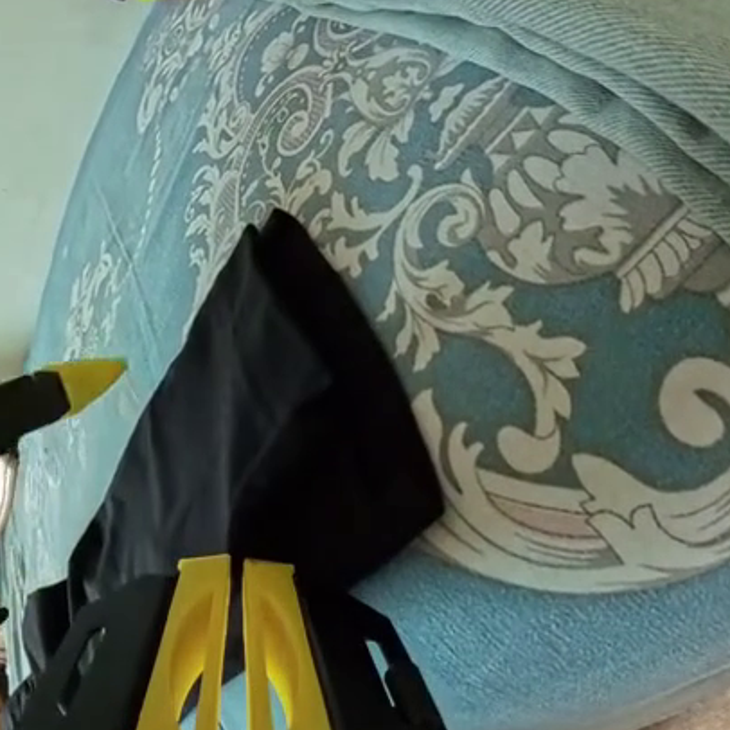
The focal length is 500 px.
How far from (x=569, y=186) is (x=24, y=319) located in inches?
42.65

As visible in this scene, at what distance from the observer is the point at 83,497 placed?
17.87 inches

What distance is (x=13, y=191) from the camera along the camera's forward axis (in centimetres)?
77.1

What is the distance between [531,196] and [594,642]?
116mm

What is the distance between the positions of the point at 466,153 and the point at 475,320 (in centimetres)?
6.1

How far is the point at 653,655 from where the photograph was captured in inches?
4.04

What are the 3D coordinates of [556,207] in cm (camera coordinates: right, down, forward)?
(5.1, -4.4, 13.6)

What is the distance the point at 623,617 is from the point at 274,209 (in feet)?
0.705

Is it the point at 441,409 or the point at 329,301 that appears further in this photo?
the point at 329,301

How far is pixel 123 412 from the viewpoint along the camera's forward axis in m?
0.382

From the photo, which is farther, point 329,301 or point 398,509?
point 329,301

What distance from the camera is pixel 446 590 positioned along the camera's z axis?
0.129 m

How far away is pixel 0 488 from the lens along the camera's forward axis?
95.9cm

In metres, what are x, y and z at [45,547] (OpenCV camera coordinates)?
(-0.463, 0.237, 0.600)

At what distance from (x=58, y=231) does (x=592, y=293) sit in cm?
98.2

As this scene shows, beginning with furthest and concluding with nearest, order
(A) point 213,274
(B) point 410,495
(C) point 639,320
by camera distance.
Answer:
1. (A) point 213,274
2. (B) point 410,495
3. (C) point 639,320

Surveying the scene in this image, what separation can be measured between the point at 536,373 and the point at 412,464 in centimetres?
4.2

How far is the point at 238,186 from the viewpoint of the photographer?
0.298 m

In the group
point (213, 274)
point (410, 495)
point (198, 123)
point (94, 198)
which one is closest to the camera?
point (410, 495)

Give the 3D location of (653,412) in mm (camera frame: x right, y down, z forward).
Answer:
(62, 5, 104)

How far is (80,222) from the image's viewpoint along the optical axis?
0.716m

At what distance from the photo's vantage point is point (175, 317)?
331 mm

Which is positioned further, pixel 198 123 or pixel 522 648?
pixel 198 123
